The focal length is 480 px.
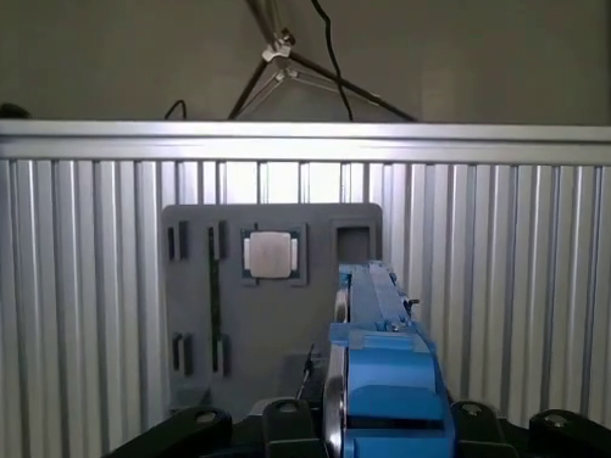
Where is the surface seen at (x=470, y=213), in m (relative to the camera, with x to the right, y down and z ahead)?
(0.158, -0.015, 0.451)

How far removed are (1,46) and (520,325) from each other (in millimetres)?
1429

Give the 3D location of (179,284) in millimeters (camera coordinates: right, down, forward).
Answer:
(-120, 53, 465)

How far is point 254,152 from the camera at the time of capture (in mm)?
457

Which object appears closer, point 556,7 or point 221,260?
point 221,260

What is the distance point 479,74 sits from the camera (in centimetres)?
120.3

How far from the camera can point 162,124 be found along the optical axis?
18.10 inches

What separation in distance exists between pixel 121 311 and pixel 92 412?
0.107 meters

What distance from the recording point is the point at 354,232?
0.447 m

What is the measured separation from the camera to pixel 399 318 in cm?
13.3

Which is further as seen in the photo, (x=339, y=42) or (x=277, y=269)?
(x=339, y=42)

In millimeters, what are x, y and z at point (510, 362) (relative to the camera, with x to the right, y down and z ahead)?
(201, 131, 457)

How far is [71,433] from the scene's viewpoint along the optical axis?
49.0 centimetres

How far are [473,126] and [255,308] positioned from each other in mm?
270

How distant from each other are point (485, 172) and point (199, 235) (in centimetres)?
27.8

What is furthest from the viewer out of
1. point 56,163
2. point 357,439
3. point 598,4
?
point 598,4

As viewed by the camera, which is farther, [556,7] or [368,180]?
[556,7]

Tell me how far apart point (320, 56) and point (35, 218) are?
91.5 cm

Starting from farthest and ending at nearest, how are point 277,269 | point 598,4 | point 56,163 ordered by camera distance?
1. point 598,4
2. point 56,163
3. point 277,269

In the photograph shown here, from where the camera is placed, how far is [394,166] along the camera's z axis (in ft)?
1.476

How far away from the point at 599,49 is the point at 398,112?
0.557 metres

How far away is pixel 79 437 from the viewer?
48.9 cm

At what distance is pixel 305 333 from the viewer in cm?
46.0
